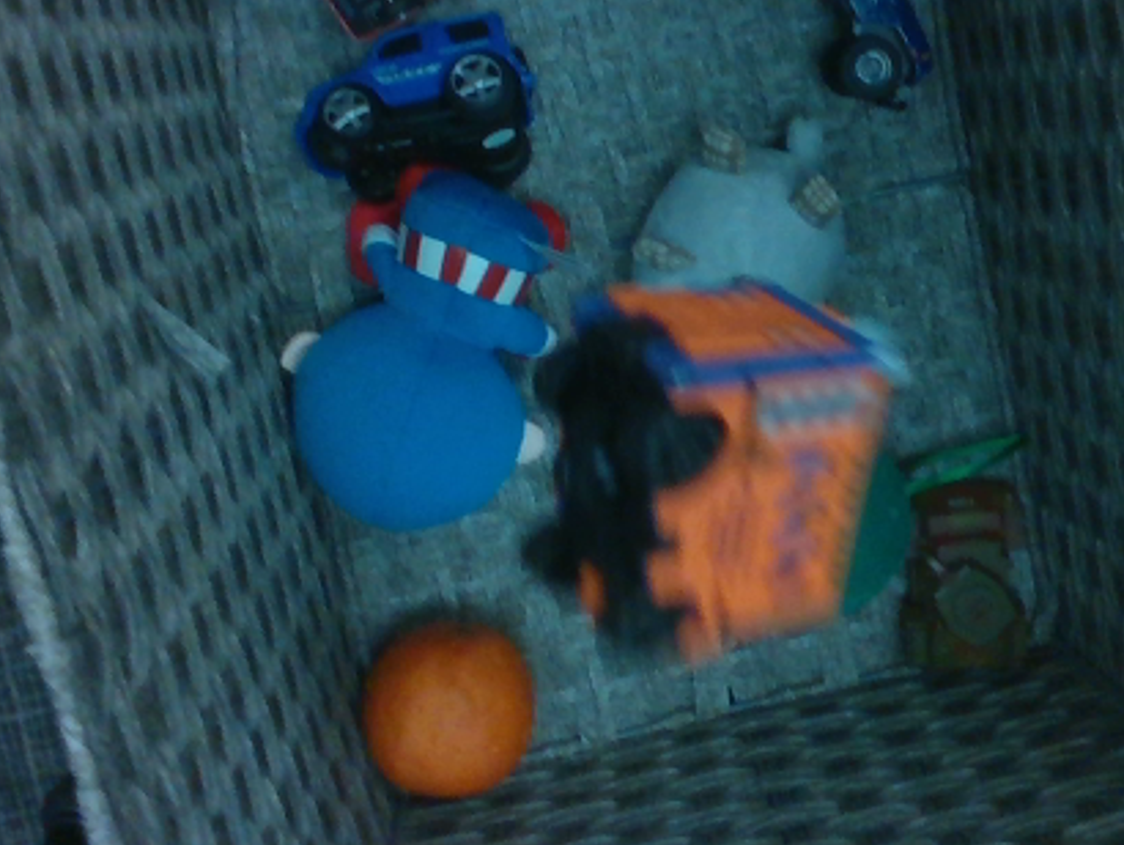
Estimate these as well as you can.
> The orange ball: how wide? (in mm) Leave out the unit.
46
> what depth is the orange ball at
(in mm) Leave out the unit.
428
